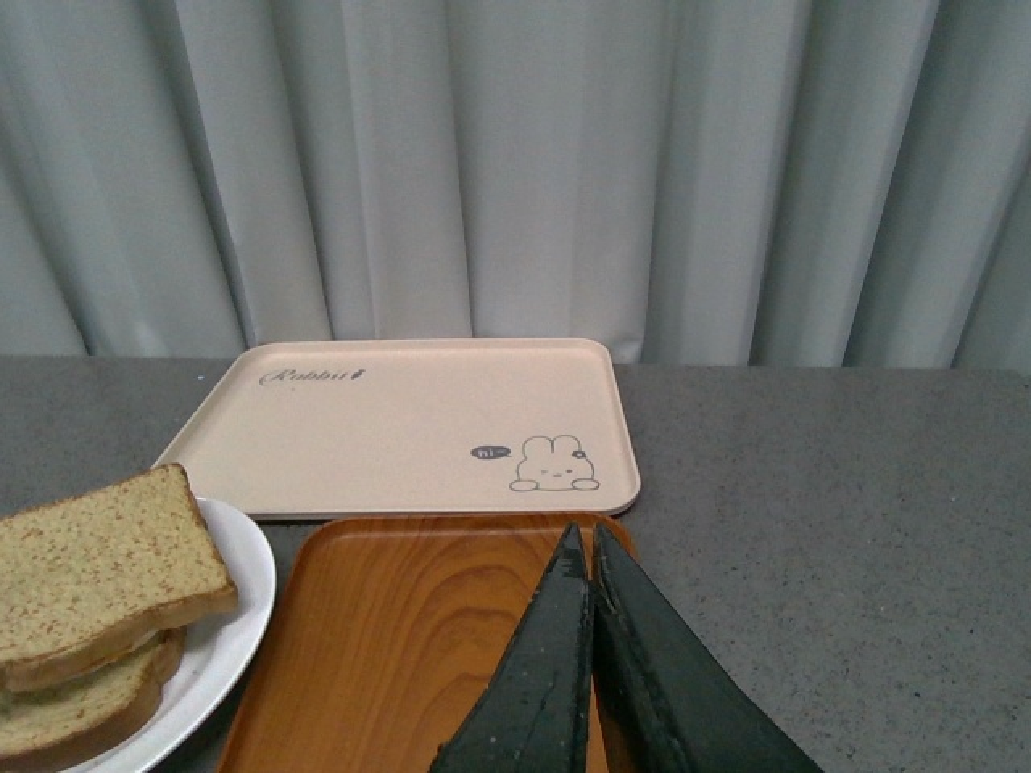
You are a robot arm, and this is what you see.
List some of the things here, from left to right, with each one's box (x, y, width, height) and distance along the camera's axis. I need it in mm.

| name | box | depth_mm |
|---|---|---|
| bread slice | [0, 464, 238, 228] | 335 |
| bread slice | [0, 628, 185, 145] | 302 |
| gray curtain | [0, 0, 1031, 372] | 580 |
| white plate | [66, 498, 209, 275] | 349 |
| beige cutting board | [156, 340, 484, 180] | 558 |
| brown wooden tray | [219, 514, 414, 259] | 375 |

